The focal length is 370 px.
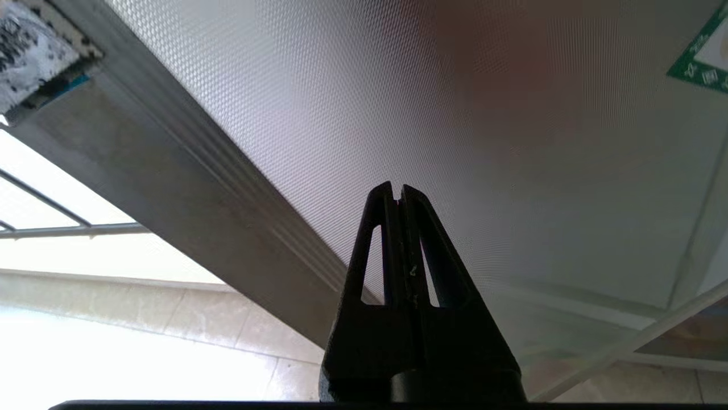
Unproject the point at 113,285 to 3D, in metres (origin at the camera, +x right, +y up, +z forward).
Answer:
(-1.782, -0.569, 2.584)

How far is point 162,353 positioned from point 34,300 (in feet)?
6.124

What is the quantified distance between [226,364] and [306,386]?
0.490 metres

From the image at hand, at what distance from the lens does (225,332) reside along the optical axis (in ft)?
6.131

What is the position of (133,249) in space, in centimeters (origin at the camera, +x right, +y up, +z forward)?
(-121.8, -23.3, 192.2)

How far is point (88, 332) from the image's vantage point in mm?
2376

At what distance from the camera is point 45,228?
226.2 cm

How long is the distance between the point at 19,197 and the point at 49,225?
1.077 feet

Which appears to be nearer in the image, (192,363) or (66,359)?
(192,363)

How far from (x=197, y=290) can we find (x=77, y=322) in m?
1.088

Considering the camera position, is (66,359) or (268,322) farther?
(66,359)

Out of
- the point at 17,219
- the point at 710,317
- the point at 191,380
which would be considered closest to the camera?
the point at 710,317

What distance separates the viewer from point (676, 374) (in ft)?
3.378

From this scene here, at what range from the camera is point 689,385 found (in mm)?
1005

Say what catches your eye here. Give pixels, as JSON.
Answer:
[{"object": "green-bordered sticker", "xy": [703, 62]}, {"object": "frame bar", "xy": [170, 171]}]

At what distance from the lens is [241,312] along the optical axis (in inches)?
74.91

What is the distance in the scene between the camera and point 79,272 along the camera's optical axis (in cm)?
271.5

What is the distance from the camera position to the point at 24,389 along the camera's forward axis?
2287mm
